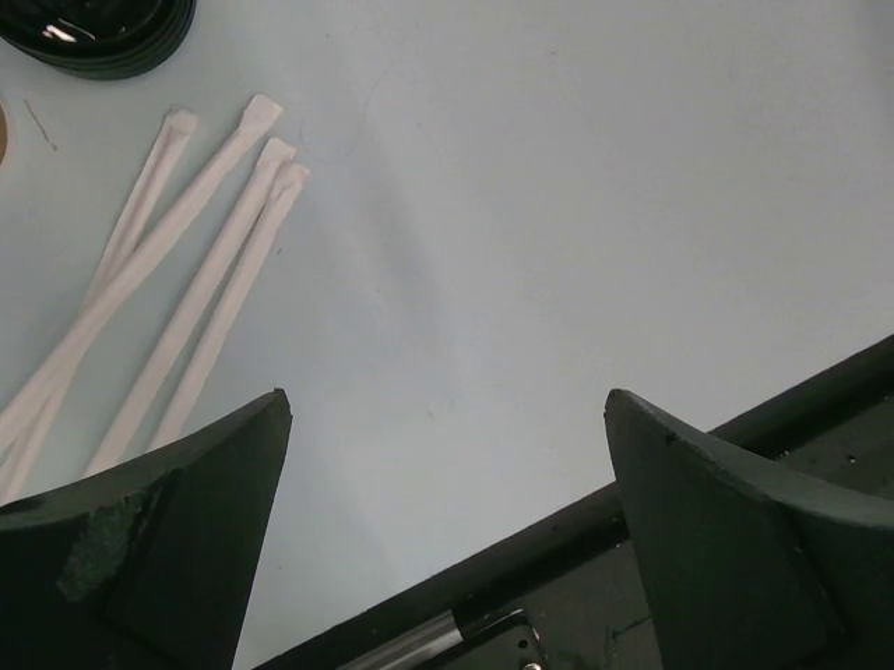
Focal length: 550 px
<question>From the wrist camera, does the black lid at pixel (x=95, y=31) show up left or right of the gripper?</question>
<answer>left</answer>
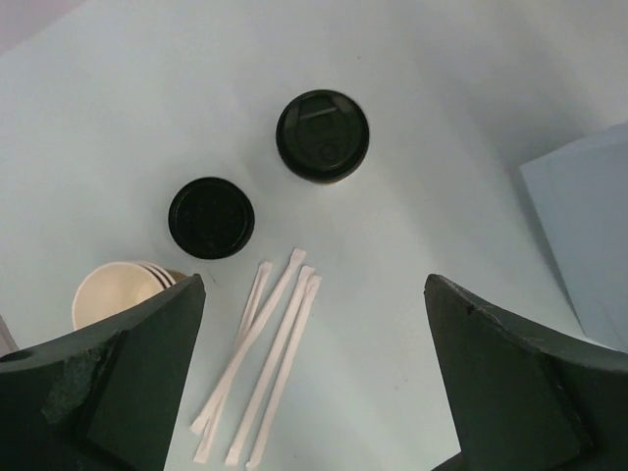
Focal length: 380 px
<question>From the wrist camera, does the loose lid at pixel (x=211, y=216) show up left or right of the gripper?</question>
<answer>left</answer>
